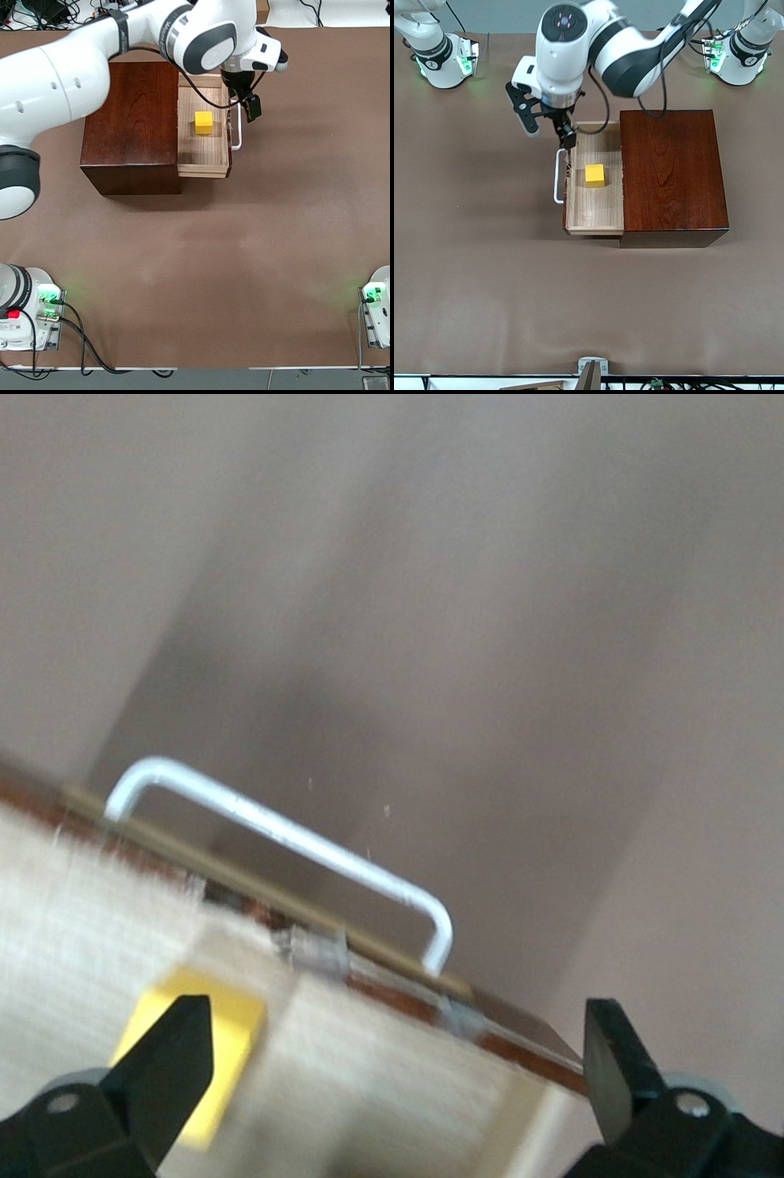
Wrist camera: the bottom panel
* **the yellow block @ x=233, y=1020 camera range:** 29 centimetres
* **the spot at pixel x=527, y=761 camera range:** 44 centimetres
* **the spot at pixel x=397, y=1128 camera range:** 32 centimetres
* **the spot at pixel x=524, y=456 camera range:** 44 centimetres
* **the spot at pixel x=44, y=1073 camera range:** 32 centimetres
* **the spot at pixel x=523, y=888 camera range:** 44 centimetres
